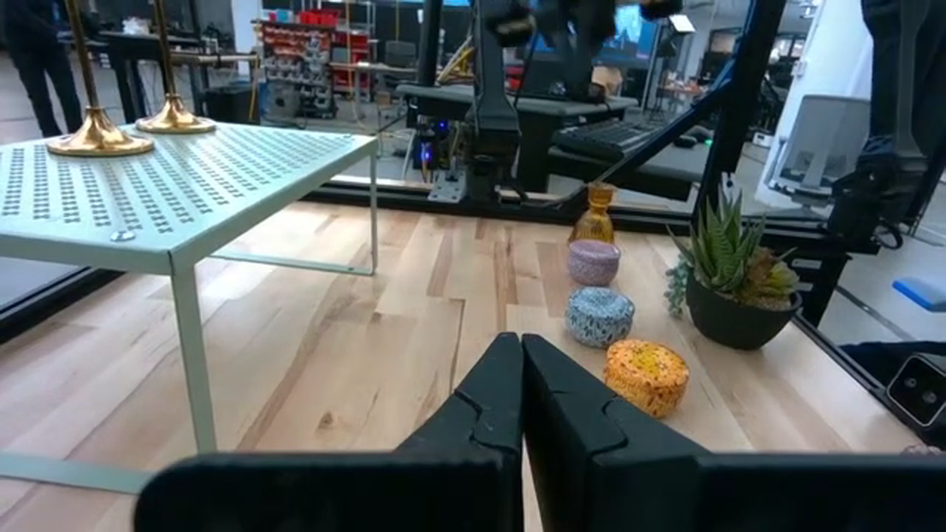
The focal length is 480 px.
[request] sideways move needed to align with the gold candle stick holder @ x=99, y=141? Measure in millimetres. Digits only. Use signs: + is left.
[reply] 310
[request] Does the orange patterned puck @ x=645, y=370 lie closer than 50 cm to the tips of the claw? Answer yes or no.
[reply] Yes
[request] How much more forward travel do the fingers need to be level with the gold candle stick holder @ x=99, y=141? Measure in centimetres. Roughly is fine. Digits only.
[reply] 29
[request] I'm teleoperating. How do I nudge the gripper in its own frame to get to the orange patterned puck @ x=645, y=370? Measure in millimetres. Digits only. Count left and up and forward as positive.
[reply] -116, -140, 218
